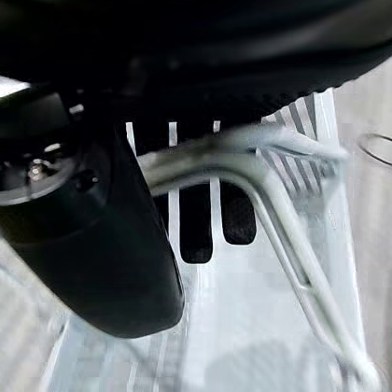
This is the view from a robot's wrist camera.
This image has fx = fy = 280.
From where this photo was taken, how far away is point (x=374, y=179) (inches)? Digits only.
31.4
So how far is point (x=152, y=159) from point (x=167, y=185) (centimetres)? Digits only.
1.1
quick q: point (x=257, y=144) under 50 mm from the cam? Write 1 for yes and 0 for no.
0
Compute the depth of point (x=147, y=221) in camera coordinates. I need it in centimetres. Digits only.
6.7
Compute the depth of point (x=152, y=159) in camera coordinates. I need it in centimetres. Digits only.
9.8
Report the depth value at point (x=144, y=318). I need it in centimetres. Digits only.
8.0
